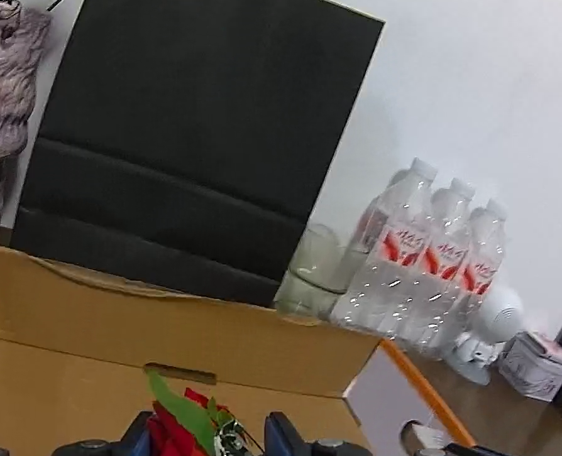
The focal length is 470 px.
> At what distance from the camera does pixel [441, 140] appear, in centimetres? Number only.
55.8
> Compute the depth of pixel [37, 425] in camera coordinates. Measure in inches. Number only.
9.1
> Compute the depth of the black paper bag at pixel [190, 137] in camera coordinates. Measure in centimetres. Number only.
39.2
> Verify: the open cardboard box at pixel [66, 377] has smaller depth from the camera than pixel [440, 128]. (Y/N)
Y.
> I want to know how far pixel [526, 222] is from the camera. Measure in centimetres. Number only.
62.1
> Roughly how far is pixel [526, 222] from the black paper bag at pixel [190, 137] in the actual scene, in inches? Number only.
19.4
